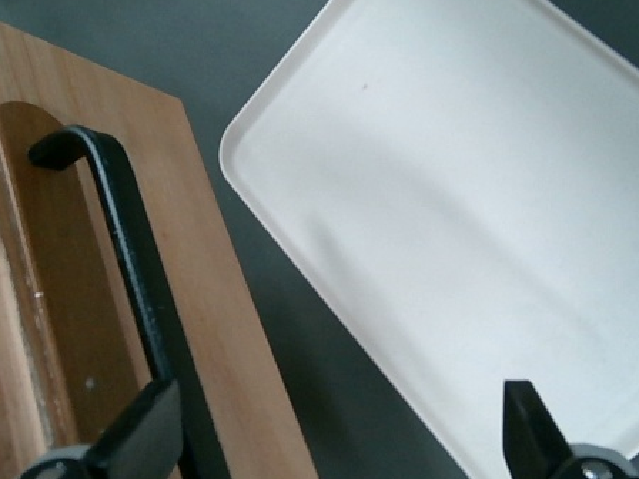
[request] Give the pixel coordinates of any tray.
[reply] <521, 187>
[request] i need the depth for point <501, 381>
[reply] 374 millimeters
[request] Find the handle and give the pixel.
[reply] <137, 260>
[request] Is point <602, 43> less than 600 millimeters away from where the picture was taken? Write 1 for yes and 0 for no.
[reply] 1
